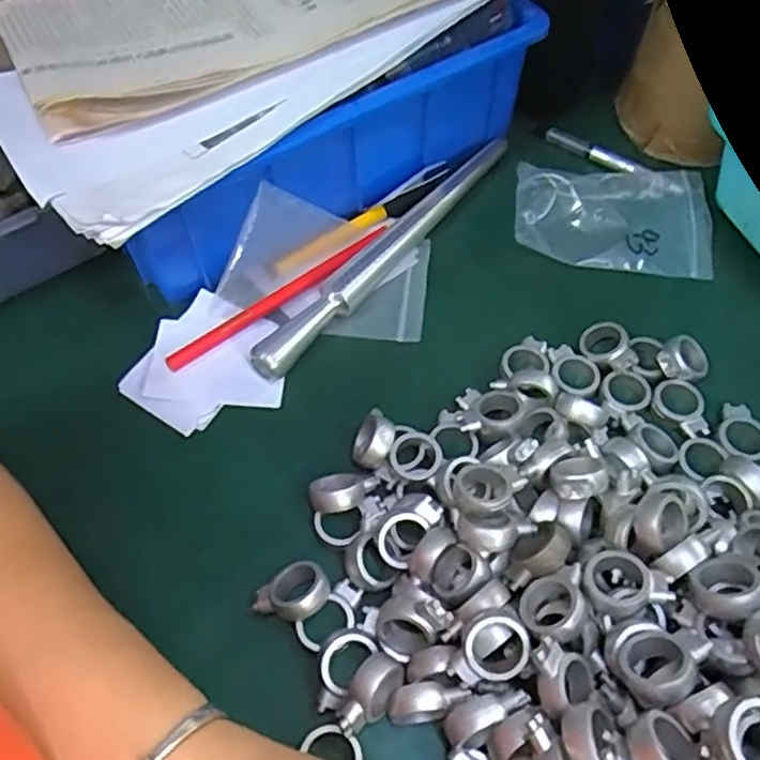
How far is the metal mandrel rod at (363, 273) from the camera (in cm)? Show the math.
Edges: (257, 371), (507, 140)
Actual size ~ 20.7 cm
Size in pixels = sqrt((507 - 257)**2 + (371 - 140)**2) = 340 px
Focal length ~ 670 px
Distance from the camera = focal length * actual size / size in pixels = 670 * 20.7 / 340 = 40.8 cm
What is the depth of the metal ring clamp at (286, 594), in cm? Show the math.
Edges: (256, 592), (330, 592)
Actual size ~ 3.3 cm
Size in pixels = 330 - 256 = 74 px
Distance from the camera = focal length * actual size / size in pixels = 670 * 3.3 / 74 = 29.9 cm
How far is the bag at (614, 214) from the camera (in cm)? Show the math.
Edges: (514, 216), (712, 227)
Actual size ~ 12.4 cm
Size in pixels = sqrt((712 - 514)**2 + (227 - 216)**2) = 198 px
Distance from the camera = focal length * actual size / size in pixels = 670 * 12.4 / 198 = 42.0 cm
